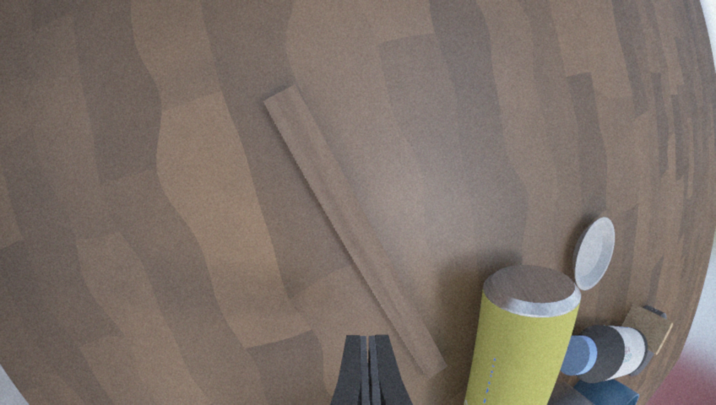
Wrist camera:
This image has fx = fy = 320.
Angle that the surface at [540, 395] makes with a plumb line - 86°
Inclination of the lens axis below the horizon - 71°
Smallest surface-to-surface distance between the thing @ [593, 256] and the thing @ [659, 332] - 13.0 centimetres
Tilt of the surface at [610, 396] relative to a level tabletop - 88°
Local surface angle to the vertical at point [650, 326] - 0°
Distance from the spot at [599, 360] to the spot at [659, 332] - 13.0 centimetres
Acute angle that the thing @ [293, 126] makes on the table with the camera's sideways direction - 62°
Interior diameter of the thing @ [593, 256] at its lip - 5.0 centimetres
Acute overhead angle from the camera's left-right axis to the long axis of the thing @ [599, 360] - 21°
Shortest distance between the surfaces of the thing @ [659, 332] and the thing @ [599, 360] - 0.6 centimetres
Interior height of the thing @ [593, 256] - 0.7 centimetres
